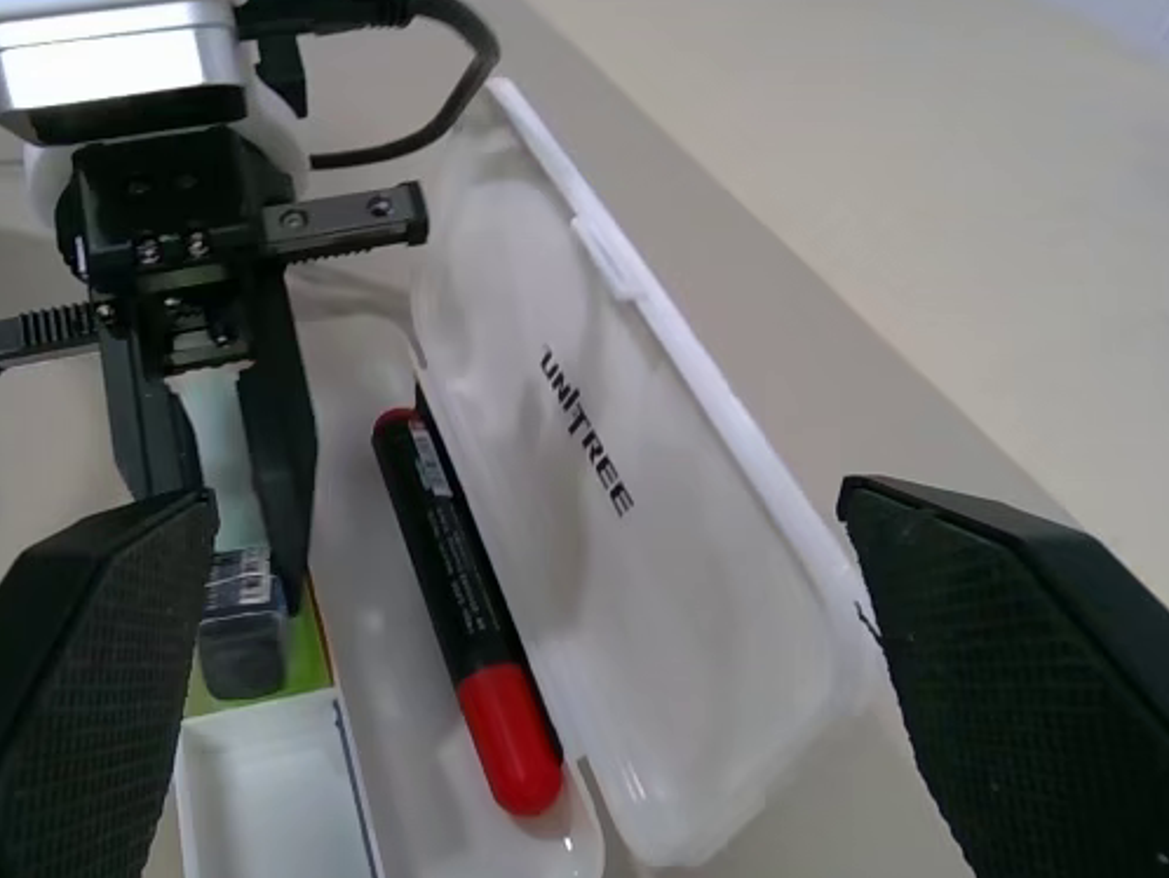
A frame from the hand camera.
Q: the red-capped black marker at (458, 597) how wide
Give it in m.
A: About 0.018 meters.
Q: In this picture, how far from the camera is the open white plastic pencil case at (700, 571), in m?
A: That's 0.175 meters.
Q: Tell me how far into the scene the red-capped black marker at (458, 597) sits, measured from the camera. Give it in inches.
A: 9.1 inches.
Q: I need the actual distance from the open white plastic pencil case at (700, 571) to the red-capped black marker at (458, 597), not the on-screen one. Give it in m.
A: Somewhere around 0.074 meters.
